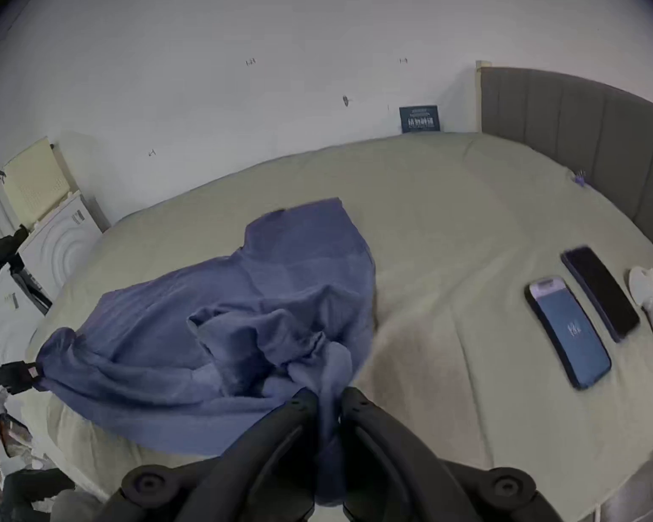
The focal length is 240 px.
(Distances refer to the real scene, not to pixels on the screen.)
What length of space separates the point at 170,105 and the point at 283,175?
2.431 feet

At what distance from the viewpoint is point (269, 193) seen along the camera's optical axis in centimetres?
63.7

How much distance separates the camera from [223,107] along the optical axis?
868mm

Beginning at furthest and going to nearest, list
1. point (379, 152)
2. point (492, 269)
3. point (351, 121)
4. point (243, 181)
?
point (351, 121), point (243, 181), point (379, 152), point (492, 269)

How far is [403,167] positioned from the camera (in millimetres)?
579

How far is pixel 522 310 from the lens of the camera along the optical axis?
218 millimetres

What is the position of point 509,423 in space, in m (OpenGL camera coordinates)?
(0.167, -0.143, -0.141)

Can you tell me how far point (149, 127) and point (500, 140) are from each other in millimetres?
1497

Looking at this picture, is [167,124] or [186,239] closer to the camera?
[186,239]

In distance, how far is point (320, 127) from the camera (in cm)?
94.8

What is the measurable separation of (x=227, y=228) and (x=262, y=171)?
17.72 inches

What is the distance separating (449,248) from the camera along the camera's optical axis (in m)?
0.316

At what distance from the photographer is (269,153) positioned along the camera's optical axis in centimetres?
101.3

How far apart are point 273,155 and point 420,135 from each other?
0.637 meters

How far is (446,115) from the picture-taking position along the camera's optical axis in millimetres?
882

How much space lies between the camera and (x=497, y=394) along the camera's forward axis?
166 mm

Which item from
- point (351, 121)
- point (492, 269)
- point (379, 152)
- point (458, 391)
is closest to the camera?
point (458, 391)

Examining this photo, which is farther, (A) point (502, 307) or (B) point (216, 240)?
(B) point (216, 240)

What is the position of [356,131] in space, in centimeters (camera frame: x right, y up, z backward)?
(12.6, 56.6, -95.9)

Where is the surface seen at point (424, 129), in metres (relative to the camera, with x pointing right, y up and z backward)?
(0.430, 0.601, -0.931)

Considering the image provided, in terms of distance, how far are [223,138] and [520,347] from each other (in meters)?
1.211

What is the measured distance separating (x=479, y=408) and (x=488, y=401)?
0.012 metres

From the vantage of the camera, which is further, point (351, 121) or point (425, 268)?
point (351, 121)
